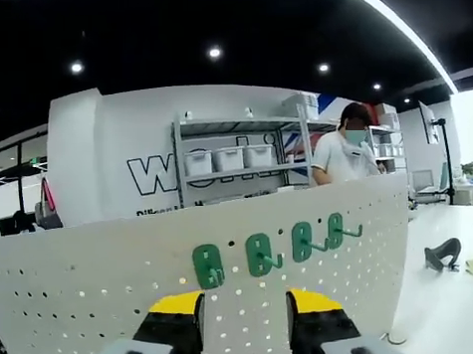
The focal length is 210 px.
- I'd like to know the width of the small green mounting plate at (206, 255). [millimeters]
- Approximately 25 mm.
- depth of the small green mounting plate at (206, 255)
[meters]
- Around 0.181 m.
